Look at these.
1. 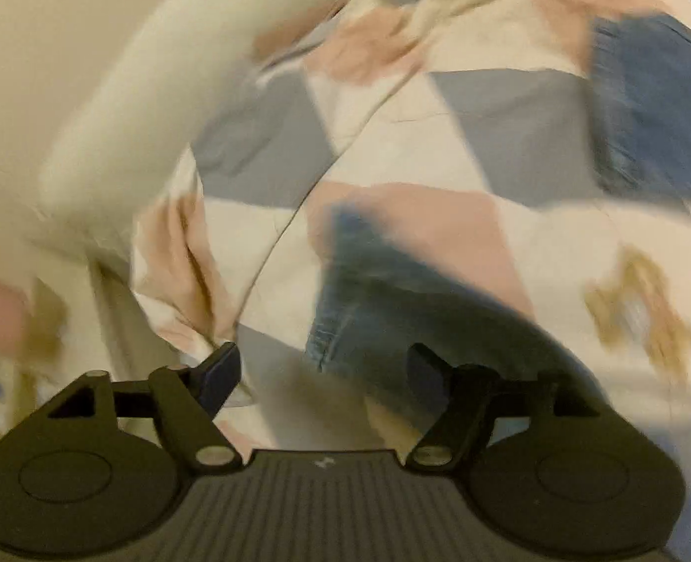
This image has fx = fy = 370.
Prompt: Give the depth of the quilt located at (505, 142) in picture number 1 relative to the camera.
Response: about 21.1cm

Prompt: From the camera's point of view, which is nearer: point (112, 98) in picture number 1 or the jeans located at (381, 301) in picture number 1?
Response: the jeans located at (381, 301) in picture number 1

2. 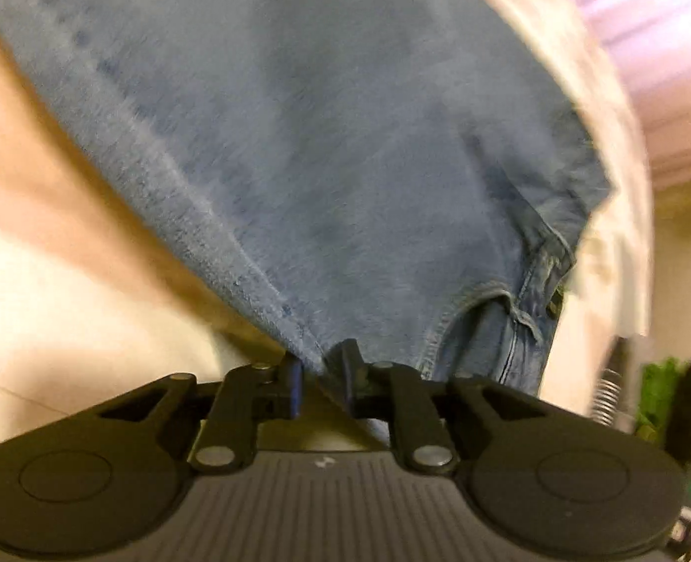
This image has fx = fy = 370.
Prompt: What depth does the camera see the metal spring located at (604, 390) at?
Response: about 39.2cm

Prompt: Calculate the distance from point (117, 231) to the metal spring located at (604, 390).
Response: about 54.5cm

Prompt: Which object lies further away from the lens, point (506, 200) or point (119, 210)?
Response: point (506, 200)

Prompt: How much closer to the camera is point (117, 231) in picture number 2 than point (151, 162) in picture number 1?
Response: 27.9cm

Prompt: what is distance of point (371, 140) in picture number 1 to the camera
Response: about 25.3cm

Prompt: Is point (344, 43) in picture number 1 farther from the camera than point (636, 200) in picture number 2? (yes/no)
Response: no

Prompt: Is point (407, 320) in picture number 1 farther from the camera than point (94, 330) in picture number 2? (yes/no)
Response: yes

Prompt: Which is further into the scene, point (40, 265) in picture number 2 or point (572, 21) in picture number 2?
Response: point (572, 21) in picture number 2

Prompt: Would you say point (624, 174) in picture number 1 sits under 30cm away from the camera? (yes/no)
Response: yes

